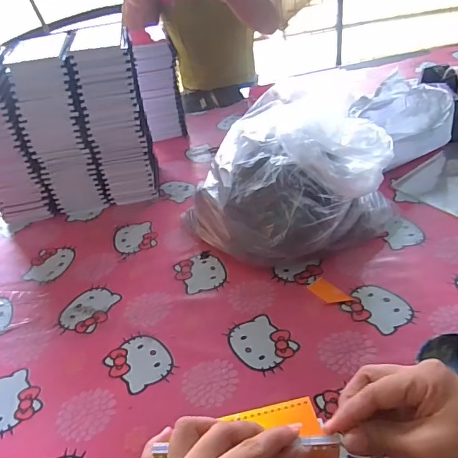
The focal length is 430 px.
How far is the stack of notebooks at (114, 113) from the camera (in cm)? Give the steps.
Endpoints: (92, 27), (133, 203)
Real span ≈ 33.7 cm
Span in the image = √((133 - 92)² + (203 - 27)²) = 181 px
Distance from the camera = focal length × real span / span in the image = 430 × 33.7 / 181 = 80.1 cm
